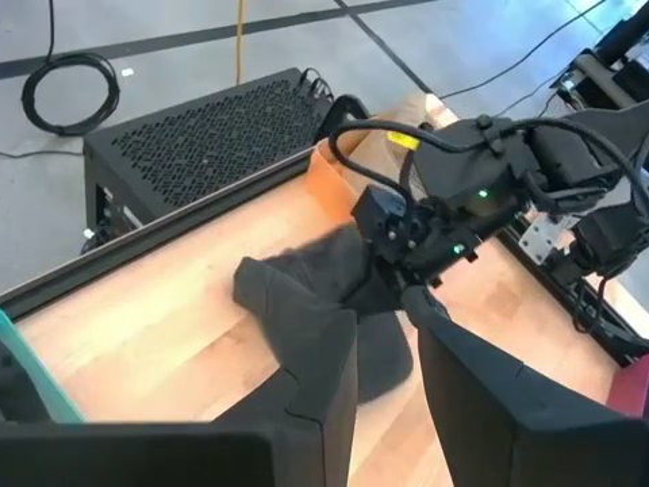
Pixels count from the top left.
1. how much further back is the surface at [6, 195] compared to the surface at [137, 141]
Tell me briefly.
Close to 42.5 cm.
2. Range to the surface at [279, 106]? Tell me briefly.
It's roughly 108.5 cm from the lens.
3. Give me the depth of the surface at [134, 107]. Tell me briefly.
165.9 cm.
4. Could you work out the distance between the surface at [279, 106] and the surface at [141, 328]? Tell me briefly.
Around 79.0 cm, point to point.
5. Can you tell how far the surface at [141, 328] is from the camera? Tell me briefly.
41.7 cm or so.
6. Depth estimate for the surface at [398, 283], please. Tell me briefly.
Depth: 39.5 cm.
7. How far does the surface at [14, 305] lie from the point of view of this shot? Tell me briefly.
Roughly 37.4 cm from the viewpoint.
